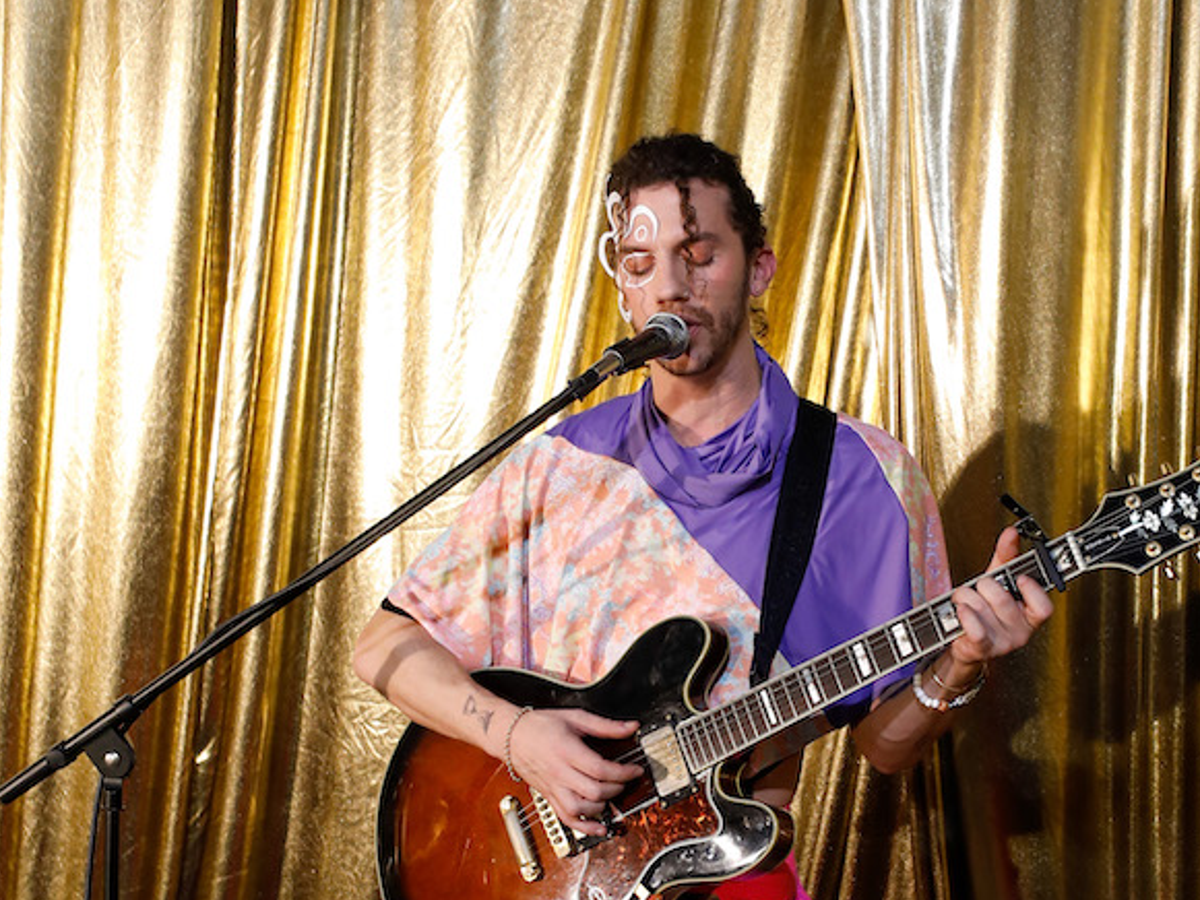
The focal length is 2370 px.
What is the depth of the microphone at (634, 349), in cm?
253.3
